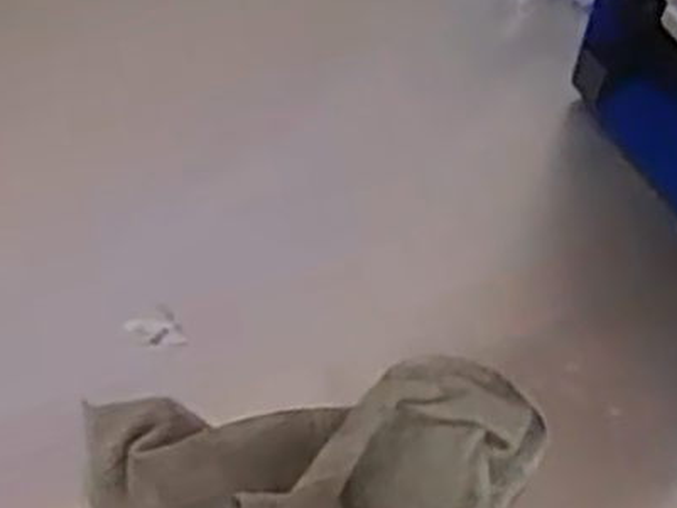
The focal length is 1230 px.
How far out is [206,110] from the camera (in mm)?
850

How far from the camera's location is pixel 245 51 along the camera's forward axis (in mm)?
851

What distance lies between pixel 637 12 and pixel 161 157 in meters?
0.351

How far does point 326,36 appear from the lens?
847 millimetres

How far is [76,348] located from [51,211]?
9.3cm

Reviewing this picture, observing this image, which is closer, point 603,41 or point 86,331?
point 603,41

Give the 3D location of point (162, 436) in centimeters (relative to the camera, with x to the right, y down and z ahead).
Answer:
(-8.8, 9.1, 64.2)

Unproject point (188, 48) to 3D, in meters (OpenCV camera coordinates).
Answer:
(-0.104, -0.143, 0.852)

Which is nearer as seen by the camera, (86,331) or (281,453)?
(281,453)

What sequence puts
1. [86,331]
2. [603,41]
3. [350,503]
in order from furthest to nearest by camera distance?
[86,331], [603,41], [350,503]

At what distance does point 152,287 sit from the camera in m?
0.856

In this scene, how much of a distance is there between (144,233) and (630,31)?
1.190 feet

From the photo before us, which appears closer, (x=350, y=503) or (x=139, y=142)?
(x=350, y=503)

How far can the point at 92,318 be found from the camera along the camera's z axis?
84.5 cm

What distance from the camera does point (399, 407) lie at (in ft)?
2.114

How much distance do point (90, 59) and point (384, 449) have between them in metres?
0.366

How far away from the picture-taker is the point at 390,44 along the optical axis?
839 millimetres

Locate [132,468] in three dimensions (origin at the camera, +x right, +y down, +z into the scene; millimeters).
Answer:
(-101, 105, 632)

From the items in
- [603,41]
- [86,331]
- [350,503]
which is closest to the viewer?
[350,503]

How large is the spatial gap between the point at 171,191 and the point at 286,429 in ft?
0.856

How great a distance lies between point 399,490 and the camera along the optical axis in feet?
2.049

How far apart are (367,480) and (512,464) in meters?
0.078

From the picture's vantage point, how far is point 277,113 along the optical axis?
2.783 ft
